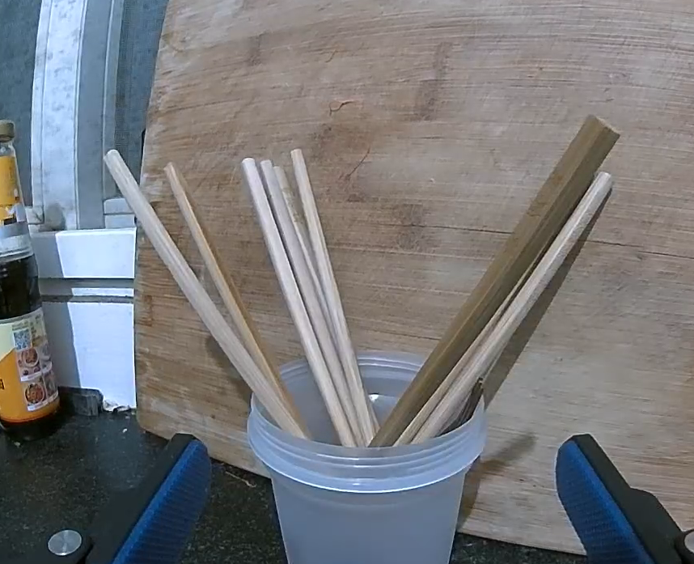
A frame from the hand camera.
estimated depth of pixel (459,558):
22.3 centimetres
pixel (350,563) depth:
17.0 centimetres
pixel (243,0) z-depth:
29.2 centimetres
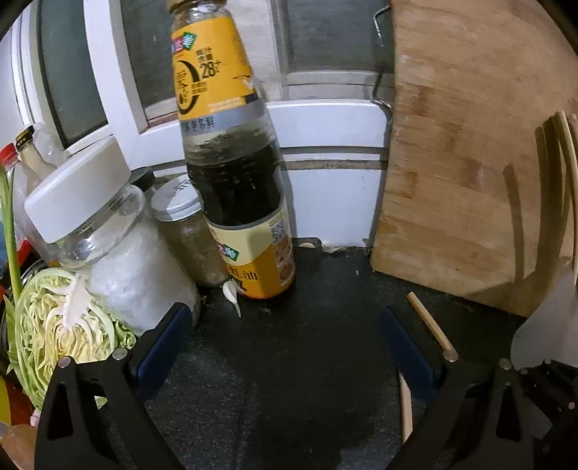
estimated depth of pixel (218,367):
16.3 centimetres
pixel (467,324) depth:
15.7 centimetres
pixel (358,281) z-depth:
21.4 centimetres
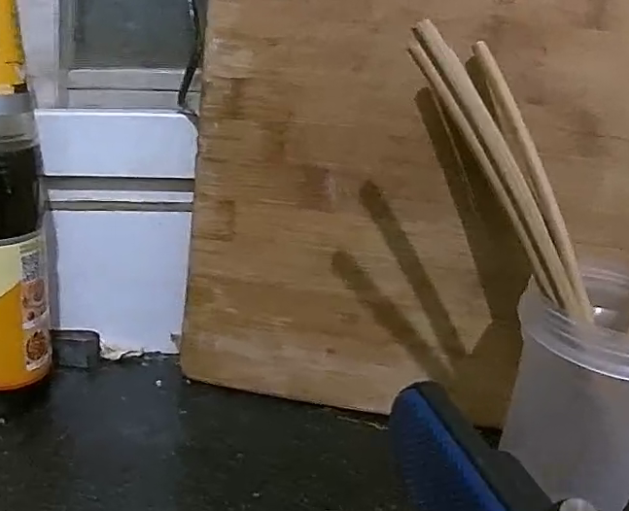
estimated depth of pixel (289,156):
30.9 centimetres
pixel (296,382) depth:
32.8 centimetres
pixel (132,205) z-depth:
33.8 centimetres
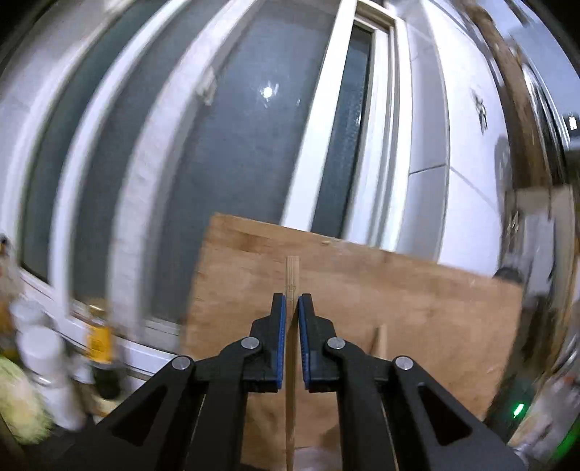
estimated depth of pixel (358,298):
24.7 centimetres
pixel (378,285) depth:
24.7 centimetres
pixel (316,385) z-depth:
6.4 centimetres
